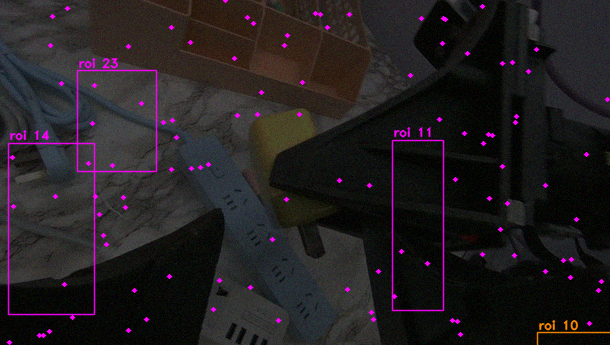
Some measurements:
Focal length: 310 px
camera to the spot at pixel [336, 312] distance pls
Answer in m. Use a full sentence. From the lens, the spot at pixel [336, 312] is about 0.347 m away.
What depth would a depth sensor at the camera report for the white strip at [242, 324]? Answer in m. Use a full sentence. The estimated depth of the white strip at [242, 324] from the camera is 0.264 m.
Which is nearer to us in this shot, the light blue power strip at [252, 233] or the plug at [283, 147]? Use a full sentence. Comparing the light blue power strip at [252, 233] with the plug at [283, 147], the nearer to the camera is the plug.
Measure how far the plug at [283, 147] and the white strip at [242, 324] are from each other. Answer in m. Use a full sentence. Going straight from the plug at [283, 147] to the white strip at [242, 324] covers 0.205 m.
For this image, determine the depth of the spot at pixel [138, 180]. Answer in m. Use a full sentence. The distance between the camera and the spot at pixel [138, 180] comes out to 0.299 m.
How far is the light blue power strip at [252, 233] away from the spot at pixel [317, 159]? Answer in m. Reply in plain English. Straight-line distance, the light blue power strip at [252, 233] to the spot at pixel [317, 159]: 0.209 m.
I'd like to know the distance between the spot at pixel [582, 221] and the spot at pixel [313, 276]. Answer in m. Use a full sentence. The direct distance between the spot at pixel [582, 221] and the spot at pixel [313, 276] works out to 0.257 m.
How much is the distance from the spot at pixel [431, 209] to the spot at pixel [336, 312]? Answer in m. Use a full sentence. The spot at pixel [336, 312] lies at a distance from the spot at pixel [431, 209] of about 0.281 m.
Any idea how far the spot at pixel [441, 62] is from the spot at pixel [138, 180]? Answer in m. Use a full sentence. Measured in 3D, the distance from the spot at pixel [441, 62] to the spot at pixel [138, 180] is 0.281 m.
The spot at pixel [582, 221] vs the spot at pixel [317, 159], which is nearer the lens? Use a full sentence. For the spot at pixel [582, 221] versus the spot at pixel [317, 159], closer to the camera is the spot at pixel [317, 159].
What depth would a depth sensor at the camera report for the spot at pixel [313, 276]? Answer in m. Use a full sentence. The image puts the spot at pixel [313, 276] at a depth of 0.350 m.
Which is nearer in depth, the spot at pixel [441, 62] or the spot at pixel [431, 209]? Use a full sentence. Between the spot at pixel [441, 62] and the spot at pixel [431, 209], the lens is nearest to the spot at pixel [431, 209].
